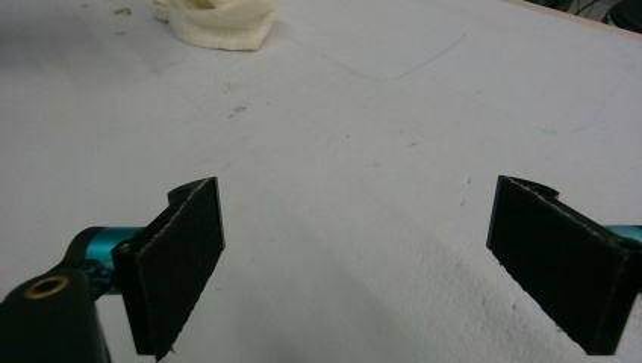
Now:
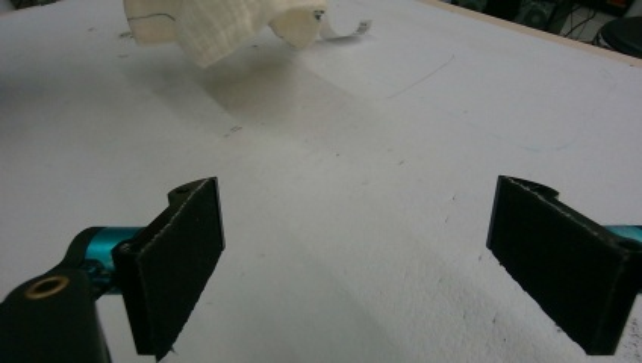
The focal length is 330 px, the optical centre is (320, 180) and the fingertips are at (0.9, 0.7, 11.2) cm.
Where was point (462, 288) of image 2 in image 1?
[480, 273]
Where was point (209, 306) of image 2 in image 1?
[218, 292]
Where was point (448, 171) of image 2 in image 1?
[463, 153]
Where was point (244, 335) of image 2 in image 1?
[254, 323]
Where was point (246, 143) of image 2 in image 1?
[251, 124]
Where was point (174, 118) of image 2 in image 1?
[175, 98]
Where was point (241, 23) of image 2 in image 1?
out of view
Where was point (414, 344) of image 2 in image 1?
[432, 331]
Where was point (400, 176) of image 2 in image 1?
[413, 158]
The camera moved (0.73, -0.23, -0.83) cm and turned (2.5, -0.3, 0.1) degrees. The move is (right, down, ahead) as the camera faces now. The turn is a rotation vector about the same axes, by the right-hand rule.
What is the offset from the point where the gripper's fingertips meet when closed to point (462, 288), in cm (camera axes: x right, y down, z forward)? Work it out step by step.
In image 1: (480, 273)
Lens distortion: small
With the camera's turn undone = (480, 273) rotated by (-2.5, 0.3, -0.1) degrees = (484, 289)
Parallax in x = 484 - 462 = 22 px
Pixels from centre = 484 - 320 = 164 px
Depth = (focal length * move right - pixels from centre * move ahead) / parallax = (330 * 0.73 - 164 * (-0.83)) / 22 = (240.9 - (-136.12)) / 22 = 377.02 / 22 = 17.1 cm
Right of the camera = (x - centre x) * depth / focal length = (462 - 320) * 17.1 / 330 = 7.4 cm
Down from the camera = (y - centre y) * depth / focal length = (288 - 180) * 17.1 / 330 = 5.6 cm
From the fingertips = (right, down, depth) - fingertips = (7.4, 5.6, 17.1) - (0.9, 0.7, 11.2) = (6.5, 4.9, 5.9) cm
Between the fingers? no
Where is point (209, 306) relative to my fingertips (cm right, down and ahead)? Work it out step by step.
In image 1: (218, 292)
Lens distortion: small
With the camera's turn undone = (218, 292) rotated by (-2.5, 0.3, -0.1) degrees = (218, 308)
Parallax in x = 218 - 209 = 9 px, too small to triangulate
Depth by eye: about 15.7 cm
Right of the camera = (x - centre x) * depth / focal length = (209 - 320) * 15.7 / 330 = -5.3 cm
Down from the camera = (y - centre y) * depth / focal length = (306 - 180) * 15.7 / 330 = 6.0 cm
From the fingertips = (right, down, depth) - fingertips = (-5.3, 6.0, 15.7) - (0.9, 0.7, 11.2) = (-6.2, 5.3, 4.5) cm
Between the fingers? no
